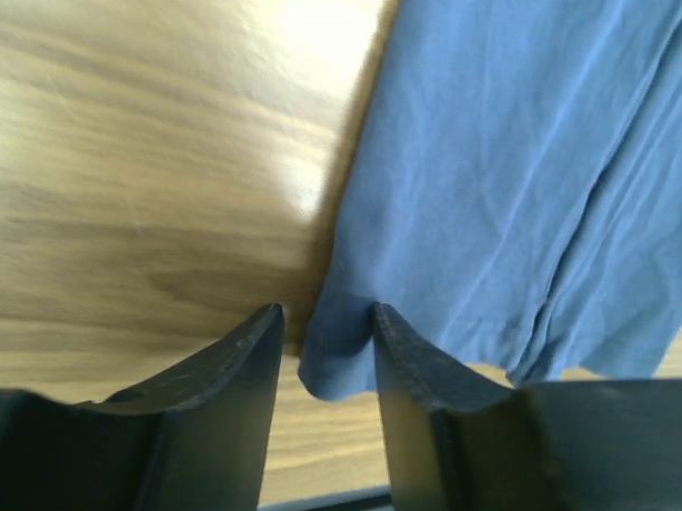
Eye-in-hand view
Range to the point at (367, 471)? Estimated at 22.2 centimeters.
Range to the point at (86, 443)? Estimated at 4.3 centimeters.
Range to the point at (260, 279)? Estimated at 14.3 centimeters.
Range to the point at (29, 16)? Estimated at 9.0 centimeters.
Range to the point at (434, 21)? Estimated at 12.4 centimeters.
